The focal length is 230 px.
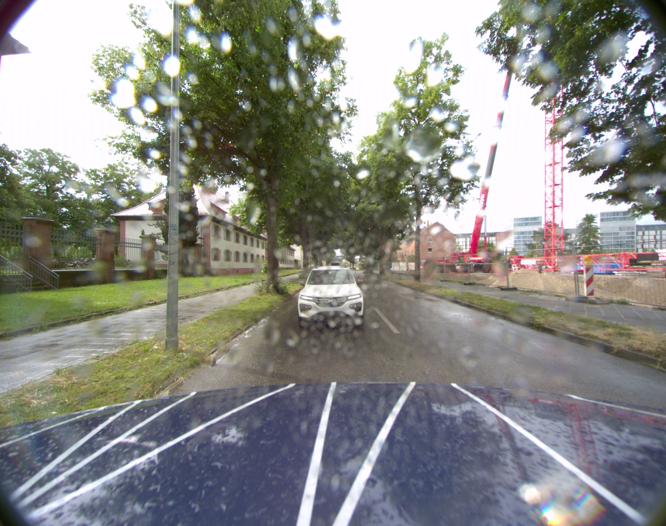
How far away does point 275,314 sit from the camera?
815 centimetres

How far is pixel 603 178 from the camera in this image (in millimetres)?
4990

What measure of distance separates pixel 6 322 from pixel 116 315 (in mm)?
1878

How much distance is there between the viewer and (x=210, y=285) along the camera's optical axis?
564 inches

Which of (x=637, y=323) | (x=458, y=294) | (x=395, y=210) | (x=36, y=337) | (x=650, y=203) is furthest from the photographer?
(x=395, y=210)

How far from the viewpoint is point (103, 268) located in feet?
50.2

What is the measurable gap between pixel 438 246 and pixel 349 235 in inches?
987

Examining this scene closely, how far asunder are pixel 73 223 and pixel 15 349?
121 feet

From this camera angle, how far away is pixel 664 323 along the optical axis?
18.6 ft

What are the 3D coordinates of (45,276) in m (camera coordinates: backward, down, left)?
(-12.08, 0.54, 14.90)

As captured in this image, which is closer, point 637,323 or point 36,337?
point 36,337

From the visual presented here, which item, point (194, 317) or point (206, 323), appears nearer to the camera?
point (206, 323)

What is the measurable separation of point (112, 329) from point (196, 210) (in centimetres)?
2246

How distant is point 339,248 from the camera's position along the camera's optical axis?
73.2 m

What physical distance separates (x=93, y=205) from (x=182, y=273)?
20205mm

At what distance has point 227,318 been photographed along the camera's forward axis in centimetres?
687

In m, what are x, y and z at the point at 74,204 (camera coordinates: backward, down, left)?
(-28.01, -7.34, 31.09)

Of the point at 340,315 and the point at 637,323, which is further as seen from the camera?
the point at 637,323

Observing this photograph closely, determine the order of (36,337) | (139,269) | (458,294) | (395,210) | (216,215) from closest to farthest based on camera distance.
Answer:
(36,337) < (458,294) < (139,269) < (395,210) < (216,215)

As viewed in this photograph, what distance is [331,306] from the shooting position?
5.14m

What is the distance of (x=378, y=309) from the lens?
847 centimetres

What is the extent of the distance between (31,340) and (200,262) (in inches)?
899

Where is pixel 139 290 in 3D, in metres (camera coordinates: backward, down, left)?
(-11.47, 1.24, 9.57)
